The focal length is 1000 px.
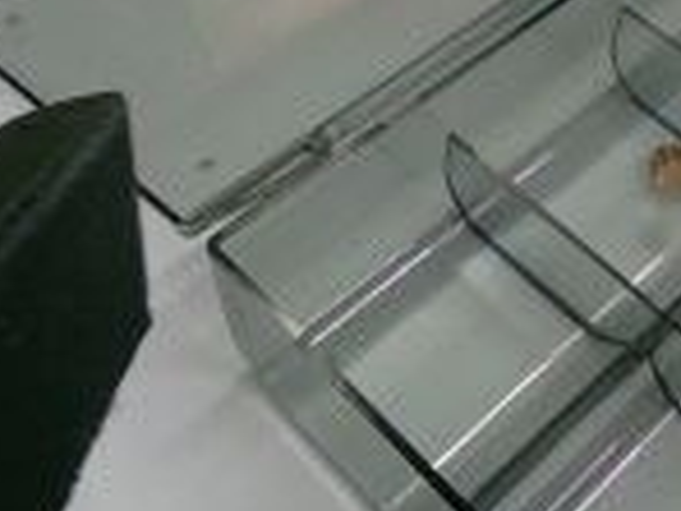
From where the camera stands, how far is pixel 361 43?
0.262 meters

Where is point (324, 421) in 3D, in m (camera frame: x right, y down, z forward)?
(-0.002, 0.030, 0.187)

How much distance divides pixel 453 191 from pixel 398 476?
0.080 m

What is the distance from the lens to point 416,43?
261 mm

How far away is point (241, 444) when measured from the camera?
0.207 meters

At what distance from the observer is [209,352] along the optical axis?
0.713ft

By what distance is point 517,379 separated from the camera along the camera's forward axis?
212 mm

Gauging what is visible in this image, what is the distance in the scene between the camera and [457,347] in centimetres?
21.6

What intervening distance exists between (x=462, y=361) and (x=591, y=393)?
0.102ft

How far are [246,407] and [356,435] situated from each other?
0.042 meters

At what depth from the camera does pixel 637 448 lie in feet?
0.668

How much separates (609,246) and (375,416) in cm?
9.3

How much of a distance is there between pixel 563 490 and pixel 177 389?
82 mm

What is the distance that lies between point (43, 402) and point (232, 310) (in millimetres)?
118

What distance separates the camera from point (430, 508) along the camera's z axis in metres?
0.166

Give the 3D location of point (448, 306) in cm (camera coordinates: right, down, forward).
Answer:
(2.4, 1.1, 22.1)

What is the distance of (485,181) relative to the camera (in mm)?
214

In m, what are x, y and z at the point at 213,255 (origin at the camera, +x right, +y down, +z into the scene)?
(-0.021, 0.000, 0.177)
